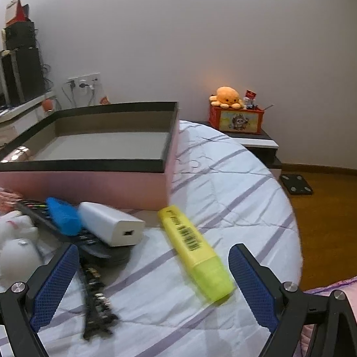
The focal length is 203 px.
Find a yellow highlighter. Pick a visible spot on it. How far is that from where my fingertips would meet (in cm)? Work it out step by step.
Where the fingertips would meet: pixel (153, 246), depth ~ 12.9 cm
Yellow highlighter: pixel (195, 248), depth ~ 15.2 cm
Ahead = object depth - fingertip depth = 15.2 - 12.9 = 2.3 cm
Right of the fingertips ~ 3.3 cm
Down from the fingertips ~ 0.9 cm
Total distance = sqrt(ahead**2 + right**2 + down**2) = sqrt(2.3**2 + 3.3**2 + 0.9**2) = 4.1 cm
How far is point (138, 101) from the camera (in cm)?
128.5
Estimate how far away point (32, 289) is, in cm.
6.5
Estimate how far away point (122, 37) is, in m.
1.010
